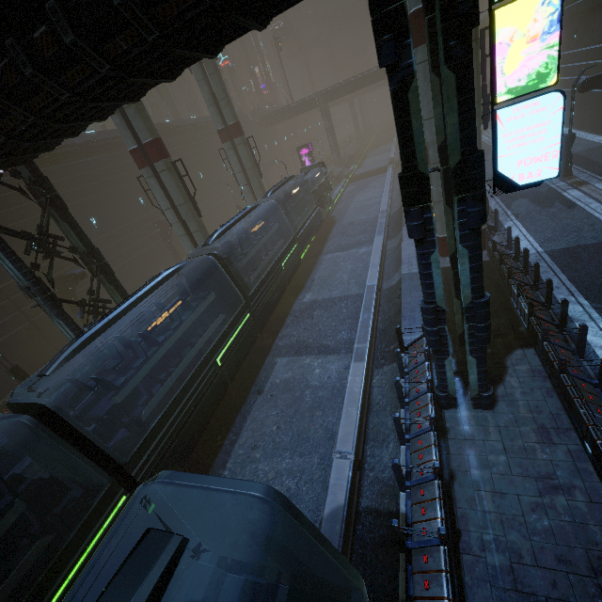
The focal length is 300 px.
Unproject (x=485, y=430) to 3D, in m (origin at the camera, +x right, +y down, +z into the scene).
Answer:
(4.82, 3.37, 7.85)

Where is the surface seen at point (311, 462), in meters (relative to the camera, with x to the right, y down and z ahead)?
(0.36, 5.30, 9.89)

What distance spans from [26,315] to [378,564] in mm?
25855

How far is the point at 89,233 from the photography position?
26.0 metres

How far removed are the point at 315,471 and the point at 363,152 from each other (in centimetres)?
6806

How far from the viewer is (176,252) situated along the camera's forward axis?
3353 cm

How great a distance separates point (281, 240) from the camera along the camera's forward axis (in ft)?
64.0

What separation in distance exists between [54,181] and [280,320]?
21.9 metres

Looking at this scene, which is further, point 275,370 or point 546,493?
point 275,370

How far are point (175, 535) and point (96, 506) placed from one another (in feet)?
20.8

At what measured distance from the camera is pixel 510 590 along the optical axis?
5410mm

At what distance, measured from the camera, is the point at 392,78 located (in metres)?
4.88

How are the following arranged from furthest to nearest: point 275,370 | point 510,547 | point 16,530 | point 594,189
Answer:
point 594,189
point 275,370
point 16,530
point 510,547

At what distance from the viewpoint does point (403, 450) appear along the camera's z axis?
26.5 ft

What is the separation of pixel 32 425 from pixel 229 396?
783 centimetres

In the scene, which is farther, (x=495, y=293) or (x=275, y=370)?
(x=275, y=370)

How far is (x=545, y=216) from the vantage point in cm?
1588

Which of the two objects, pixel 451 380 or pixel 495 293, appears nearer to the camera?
pixel 451 380

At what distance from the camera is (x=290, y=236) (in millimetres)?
20938

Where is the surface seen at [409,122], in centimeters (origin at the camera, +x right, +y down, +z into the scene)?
(185, -303, 512)

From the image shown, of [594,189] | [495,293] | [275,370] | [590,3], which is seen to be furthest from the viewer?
[590,3]

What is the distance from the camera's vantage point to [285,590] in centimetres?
379

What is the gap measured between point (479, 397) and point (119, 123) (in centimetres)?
2121
